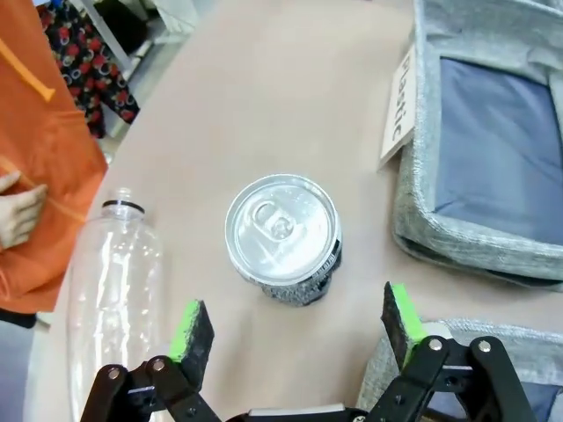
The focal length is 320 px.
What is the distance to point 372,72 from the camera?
332mm

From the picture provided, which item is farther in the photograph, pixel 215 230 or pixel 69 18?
pixel 69 18

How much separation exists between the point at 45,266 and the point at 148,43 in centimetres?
187.2

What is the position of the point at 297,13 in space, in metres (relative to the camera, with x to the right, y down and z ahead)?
(0.023, -0.288, 0.391)

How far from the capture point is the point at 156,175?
327 millimetres

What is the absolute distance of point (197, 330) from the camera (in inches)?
4.76

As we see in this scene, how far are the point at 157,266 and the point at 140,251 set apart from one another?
0.081 feet

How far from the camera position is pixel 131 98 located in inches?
49.00

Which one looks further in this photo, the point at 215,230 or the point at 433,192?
the point at 215,230

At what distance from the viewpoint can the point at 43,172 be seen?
0.371m

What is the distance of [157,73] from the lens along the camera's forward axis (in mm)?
1643

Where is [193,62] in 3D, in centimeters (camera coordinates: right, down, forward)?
(-11.9, -20.6, 38.5)

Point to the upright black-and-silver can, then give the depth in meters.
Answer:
(283, 230), 0.148 meters

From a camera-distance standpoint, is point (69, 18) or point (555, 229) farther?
point (69, 18)

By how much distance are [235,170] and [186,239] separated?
0.273 ft

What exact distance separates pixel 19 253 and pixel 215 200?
1.097 feet

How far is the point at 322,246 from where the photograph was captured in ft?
0.472

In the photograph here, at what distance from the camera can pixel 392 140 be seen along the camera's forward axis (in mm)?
263
